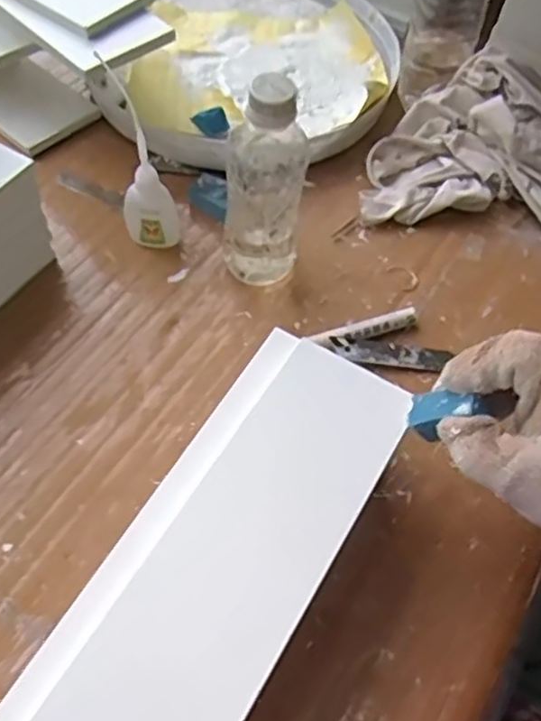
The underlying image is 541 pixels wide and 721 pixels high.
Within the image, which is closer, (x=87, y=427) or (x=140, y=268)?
(x=87, y=427)

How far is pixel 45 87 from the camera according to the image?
2.114 ft

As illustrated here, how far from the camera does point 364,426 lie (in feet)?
1.279

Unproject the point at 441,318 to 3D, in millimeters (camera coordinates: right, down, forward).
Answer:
(134, -33, 528)

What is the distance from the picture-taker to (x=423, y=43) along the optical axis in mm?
642

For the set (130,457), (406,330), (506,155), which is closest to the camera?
(130,457)

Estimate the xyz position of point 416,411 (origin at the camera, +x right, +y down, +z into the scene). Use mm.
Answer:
(82, 29, 379)

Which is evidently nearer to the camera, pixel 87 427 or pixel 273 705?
pixel 273 705

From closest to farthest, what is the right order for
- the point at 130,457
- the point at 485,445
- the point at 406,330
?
the point at 485,445
the point at 130,457
the point at 406,330

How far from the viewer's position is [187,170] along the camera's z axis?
1.941 ft

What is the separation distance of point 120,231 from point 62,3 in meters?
0.177

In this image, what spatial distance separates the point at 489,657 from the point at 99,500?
0.258 metres

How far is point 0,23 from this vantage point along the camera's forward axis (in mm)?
552

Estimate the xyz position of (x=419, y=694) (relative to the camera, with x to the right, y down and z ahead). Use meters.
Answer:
(0.086, 0.192, 0.382)

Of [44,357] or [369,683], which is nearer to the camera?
[369,683]

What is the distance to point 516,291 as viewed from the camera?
0.546 m

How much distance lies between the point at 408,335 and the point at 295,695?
0.884 ft

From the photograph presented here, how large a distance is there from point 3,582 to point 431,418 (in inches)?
10.66

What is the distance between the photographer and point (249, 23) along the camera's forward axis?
0.697m

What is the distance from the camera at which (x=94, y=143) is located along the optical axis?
2.029 feet

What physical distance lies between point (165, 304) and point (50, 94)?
276mm

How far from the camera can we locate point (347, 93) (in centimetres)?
63.9

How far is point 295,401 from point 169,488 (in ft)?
0.292
